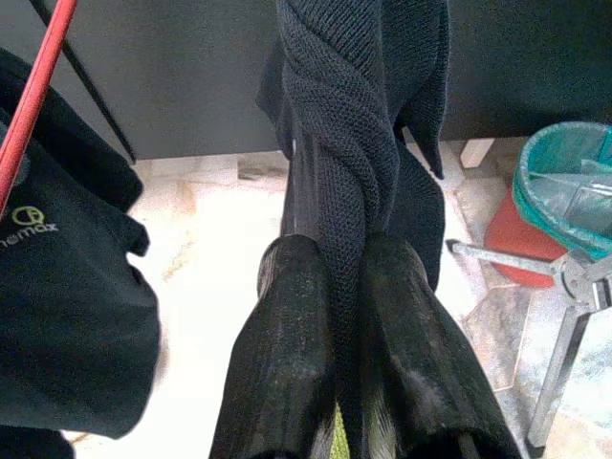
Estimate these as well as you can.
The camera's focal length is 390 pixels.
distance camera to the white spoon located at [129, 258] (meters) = Can't see any white spoon.
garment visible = Yep.
